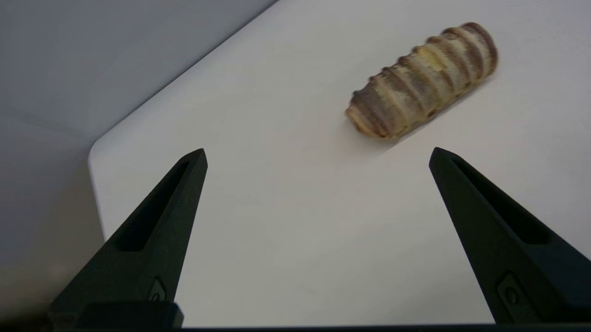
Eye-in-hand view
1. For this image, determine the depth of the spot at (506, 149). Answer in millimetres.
~282 millimetres
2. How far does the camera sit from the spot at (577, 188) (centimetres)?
~26 centimetres
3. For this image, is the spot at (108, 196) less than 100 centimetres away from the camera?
yep
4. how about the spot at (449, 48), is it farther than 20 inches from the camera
nope
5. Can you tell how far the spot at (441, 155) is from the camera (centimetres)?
~11 centimetres
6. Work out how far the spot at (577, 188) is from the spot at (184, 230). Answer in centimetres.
~32 centimetres
